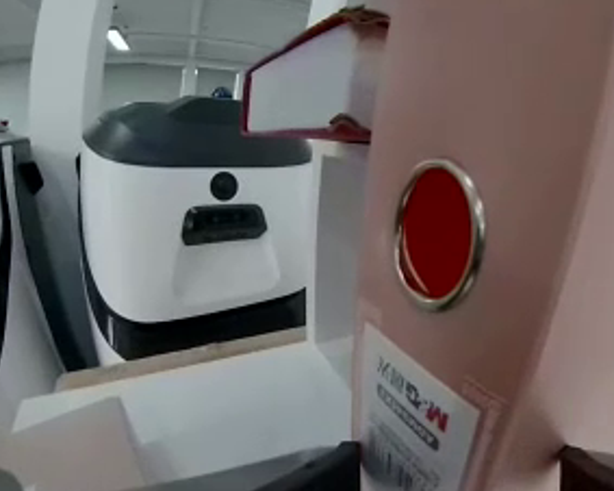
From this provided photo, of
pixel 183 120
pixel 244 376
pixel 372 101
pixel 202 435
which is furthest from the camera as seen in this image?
pixel 183 120

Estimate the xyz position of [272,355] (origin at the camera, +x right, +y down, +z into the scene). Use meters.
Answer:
(-0.048, 0.134, 0.419)

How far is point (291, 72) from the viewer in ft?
0.585

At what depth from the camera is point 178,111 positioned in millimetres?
629

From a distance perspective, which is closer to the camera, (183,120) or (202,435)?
(202,435)

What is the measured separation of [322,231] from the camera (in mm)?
390

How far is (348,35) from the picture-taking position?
0.130 meters

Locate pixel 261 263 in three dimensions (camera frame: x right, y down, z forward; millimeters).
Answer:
(-100, 40, 767)

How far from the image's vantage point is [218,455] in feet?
0.926

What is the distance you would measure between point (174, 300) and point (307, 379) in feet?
1.320

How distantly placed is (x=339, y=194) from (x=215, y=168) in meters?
0.375

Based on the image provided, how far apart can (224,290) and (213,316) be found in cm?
5.8

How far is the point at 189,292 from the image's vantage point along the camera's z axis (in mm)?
693

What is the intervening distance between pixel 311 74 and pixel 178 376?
352 millimetres

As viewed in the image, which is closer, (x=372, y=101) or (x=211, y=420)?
(x=372, y=101)

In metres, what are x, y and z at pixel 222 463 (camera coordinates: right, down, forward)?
(-0.089, 0.184, 0.272)

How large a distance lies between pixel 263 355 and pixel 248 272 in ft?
1.151

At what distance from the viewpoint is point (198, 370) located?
39.3 cm

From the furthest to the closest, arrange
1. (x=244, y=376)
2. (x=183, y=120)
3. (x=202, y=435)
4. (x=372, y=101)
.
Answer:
(x=183, y=120) → (x=244, y=376) → (x=202, y=435) → (x=372, y=101)

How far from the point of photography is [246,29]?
3.725 m

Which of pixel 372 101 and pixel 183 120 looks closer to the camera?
pixel 372 101

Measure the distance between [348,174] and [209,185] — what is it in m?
0.381

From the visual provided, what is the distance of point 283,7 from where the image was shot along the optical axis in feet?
11.716
